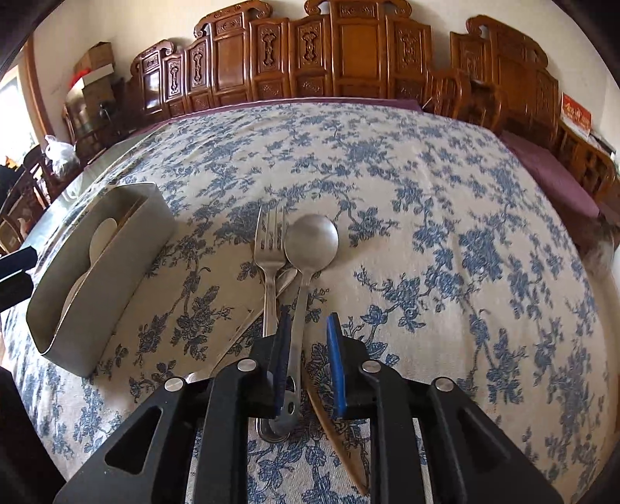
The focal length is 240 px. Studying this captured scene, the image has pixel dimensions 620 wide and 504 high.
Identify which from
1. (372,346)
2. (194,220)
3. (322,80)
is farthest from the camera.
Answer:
(322,80)

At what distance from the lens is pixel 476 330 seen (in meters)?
0.137

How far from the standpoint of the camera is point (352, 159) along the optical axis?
29.2 centimetres

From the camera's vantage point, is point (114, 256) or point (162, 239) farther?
point (162, 239)

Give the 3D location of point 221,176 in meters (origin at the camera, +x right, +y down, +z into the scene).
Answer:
(-0.119, -0.117, 0.296)

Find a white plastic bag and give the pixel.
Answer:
[58,153]

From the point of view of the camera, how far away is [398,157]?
0.962ft

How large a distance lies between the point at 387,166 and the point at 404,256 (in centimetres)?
15.1

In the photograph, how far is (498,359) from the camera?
4.71 inches

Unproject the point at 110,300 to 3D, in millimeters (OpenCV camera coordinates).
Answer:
(-175, 34, 155)

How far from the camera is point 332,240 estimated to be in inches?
7.48

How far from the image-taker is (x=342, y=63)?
2.786ft

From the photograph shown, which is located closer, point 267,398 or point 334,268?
point 267,398

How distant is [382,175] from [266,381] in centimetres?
26.0

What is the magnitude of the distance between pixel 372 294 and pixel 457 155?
0.999ft

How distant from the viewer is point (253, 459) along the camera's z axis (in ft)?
0.331

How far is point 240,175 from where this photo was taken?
0.956 ft

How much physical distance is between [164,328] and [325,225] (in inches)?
6.17
